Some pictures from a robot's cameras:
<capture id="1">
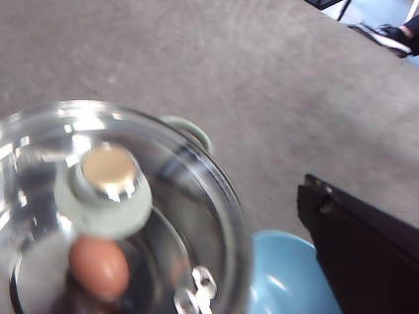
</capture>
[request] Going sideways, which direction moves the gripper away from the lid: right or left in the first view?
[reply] right
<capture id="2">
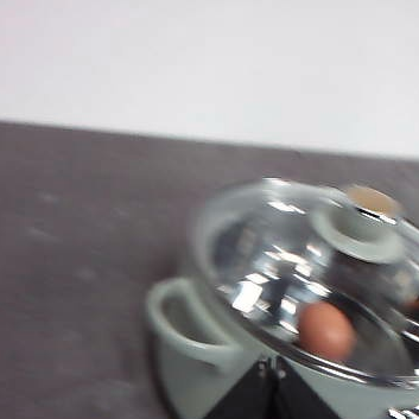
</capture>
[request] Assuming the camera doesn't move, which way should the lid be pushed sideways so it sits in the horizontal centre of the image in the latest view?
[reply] left
